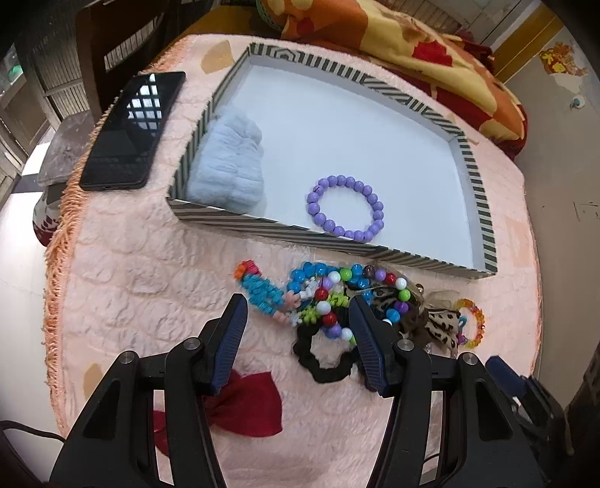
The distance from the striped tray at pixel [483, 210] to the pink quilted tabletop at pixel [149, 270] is 37 cm.
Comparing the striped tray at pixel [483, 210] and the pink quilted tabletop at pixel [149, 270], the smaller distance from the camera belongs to the pink quilted tabletop.
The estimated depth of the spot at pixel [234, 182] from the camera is 14 cm.
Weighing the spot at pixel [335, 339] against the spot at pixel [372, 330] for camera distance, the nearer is the spot at pixel [372, 330].
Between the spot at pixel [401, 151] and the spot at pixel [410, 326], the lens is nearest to the spot at pixel [410, 326].
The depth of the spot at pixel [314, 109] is 22 cm.
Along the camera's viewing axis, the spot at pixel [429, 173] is 25 cm out.
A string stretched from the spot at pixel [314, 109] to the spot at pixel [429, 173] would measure 16 cm.
